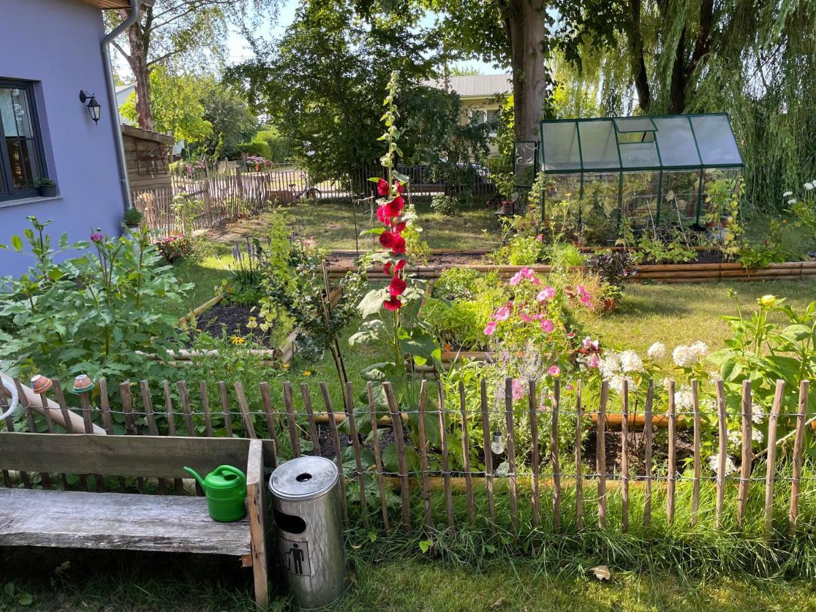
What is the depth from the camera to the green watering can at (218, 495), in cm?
253.3
